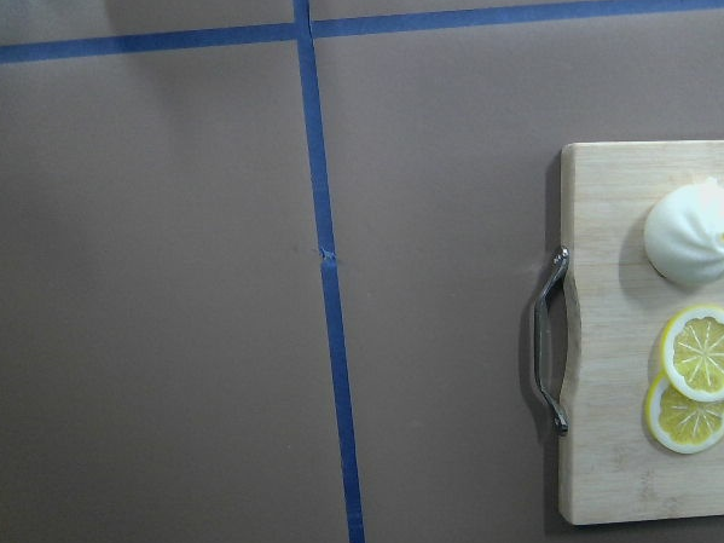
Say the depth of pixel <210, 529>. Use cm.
35.1

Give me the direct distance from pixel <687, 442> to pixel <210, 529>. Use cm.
30.4

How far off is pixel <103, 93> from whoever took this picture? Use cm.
32.8

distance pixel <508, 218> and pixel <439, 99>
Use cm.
8.4

